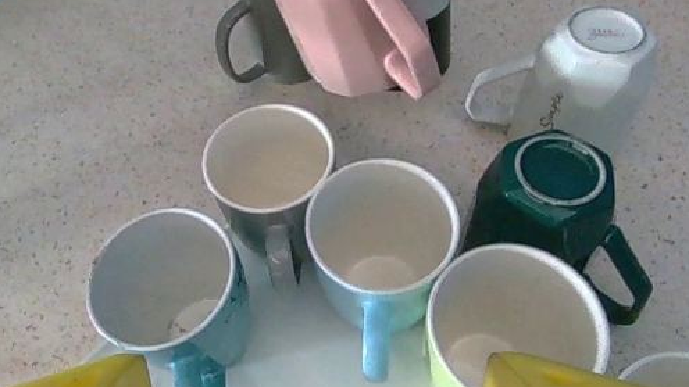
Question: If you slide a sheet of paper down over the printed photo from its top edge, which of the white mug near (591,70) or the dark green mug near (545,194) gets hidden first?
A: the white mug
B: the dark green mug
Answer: A

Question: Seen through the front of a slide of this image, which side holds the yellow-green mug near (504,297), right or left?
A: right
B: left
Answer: A

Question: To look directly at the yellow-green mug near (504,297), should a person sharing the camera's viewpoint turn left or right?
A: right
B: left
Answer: A

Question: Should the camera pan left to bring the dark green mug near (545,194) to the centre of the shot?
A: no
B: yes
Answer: A

